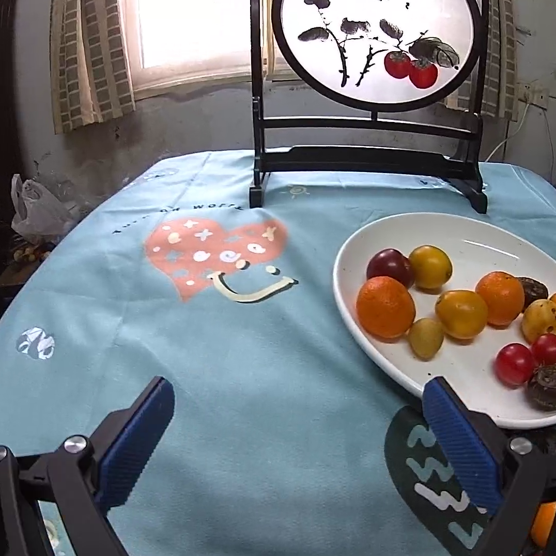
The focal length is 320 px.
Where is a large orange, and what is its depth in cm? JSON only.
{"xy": [384, 305], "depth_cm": 20.7}
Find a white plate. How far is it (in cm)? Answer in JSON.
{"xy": [479, 249], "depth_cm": 31.1}
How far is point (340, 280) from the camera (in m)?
0.237
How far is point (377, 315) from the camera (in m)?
0.208
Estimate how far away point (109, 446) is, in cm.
6.6
